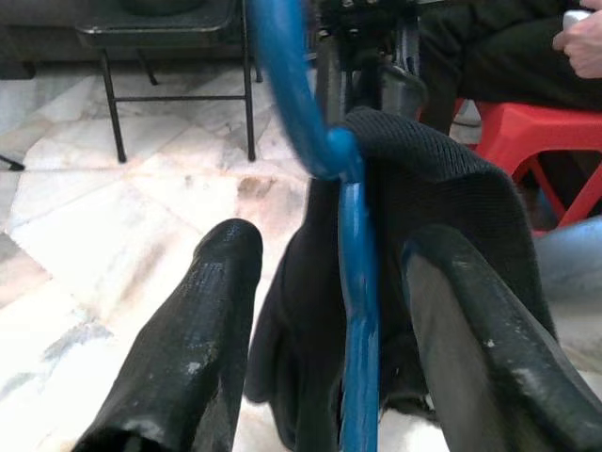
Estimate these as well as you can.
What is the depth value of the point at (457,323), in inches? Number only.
2.6
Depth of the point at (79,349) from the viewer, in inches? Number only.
31.9
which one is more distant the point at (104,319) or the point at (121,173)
point at (121,173)
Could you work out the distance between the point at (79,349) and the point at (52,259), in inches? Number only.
10.3
